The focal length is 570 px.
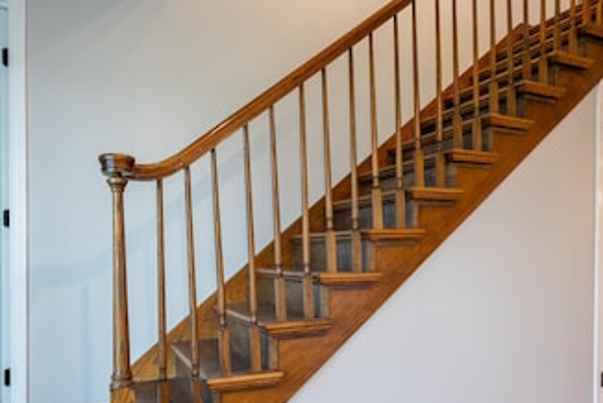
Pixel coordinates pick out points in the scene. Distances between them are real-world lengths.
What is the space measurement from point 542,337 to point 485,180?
0.89 metres

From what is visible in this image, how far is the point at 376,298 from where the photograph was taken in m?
2.35

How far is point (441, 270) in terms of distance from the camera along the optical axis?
2506mm

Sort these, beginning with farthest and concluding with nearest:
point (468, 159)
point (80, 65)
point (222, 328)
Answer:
point (80, 65)
point (468, 159)
point (222, 328)

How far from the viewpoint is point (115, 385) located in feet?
6.11

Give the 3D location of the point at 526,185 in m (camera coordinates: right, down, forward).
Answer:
(1.13, -0.08, 2.72)

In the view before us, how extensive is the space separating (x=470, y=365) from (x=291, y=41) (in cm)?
204

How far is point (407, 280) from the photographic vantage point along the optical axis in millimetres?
2434

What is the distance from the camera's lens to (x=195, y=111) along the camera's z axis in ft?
10.3

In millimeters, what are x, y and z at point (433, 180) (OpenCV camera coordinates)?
(638, -99, 2658)

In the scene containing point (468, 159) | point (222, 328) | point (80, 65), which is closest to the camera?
point (222, 328)

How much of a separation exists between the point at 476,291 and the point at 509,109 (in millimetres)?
920

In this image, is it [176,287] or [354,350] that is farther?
[176,287]

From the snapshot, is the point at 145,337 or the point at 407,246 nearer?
the point at 407,246

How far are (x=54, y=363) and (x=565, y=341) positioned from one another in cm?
257

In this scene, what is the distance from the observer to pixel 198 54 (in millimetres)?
3198

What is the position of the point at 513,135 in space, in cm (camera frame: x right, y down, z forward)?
(104, -32, 268)

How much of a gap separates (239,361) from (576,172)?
196 cm

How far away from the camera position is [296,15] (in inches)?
134

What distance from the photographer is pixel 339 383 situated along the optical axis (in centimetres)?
229

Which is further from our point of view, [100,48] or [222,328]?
[100,48]

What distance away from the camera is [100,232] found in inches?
118

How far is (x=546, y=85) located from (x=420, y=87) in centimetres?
98
